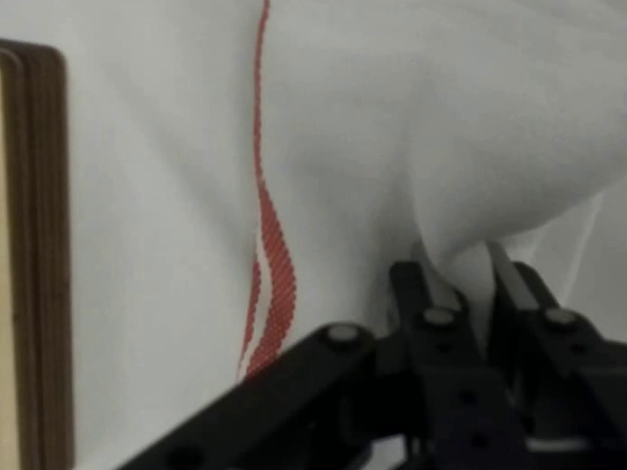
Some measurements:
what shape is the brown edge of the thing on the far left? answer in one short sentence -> it's a long, straight strip with a rounded top corner.
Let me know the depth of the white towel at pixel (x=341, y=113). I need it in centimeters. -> 16.1
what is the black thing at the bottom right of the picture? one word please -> gripper
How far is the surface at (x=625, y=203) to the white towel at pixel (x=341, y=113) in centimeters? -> 8.5
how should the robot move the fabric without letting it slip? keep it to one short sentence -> keep a firm pinch on the bunched part and lift it slowly.
